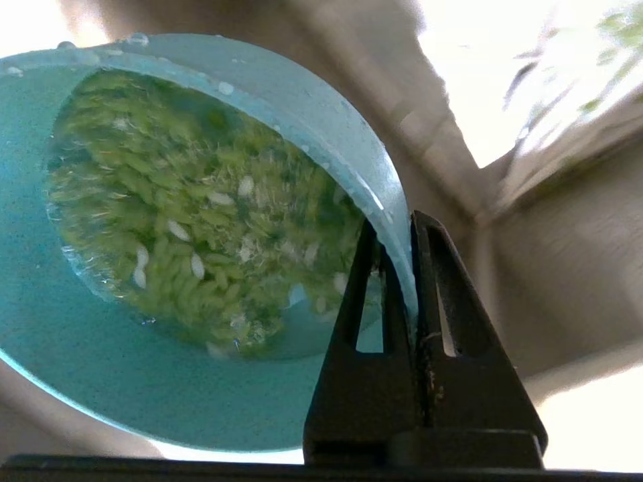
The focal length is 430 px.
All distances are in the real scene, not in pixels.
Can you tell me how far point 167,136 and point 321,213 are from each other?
5.5 centimetres

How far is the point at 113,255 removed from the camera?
169 millimetres

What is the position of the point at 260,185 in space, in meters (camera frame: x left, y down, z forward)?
(0.020, -0.019, 0.148)

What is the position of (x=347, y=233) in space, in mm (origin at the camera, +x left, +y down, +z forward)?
(-9, -2, 149)

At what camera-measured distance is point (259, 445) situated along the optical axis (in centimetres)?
15.4

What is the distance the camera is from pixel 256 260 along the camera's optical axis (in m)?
0.17

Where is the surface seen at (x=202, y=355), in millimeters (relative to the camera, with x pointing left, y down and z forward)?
(48, 47, 180)

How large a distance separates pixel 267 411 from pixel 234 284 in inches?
1.98

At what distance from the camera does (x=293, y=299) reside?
0.17 meters

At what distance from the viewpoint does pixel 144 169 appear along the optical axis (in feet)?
0.50

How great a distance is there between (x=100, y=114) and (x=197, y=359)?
3.83 inches

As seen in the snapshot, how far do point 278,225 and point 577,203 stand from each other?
12.69 inches

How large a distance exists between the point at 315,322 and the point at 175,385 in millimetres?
58

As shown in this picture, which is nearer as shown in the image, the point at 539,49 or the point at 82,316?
the point at 82,316

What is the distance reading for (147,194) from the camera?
16.0 centimetres

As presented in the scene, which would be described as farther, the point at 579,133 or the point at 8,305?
the point at 579,133

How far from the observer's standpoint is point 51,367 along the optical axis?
6.06 inches

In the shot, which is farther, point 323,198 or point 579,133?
point 579,133

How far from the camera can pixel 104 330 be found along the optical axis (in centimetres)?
17.0

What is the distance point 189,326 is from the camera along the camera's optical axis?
0.18 meters
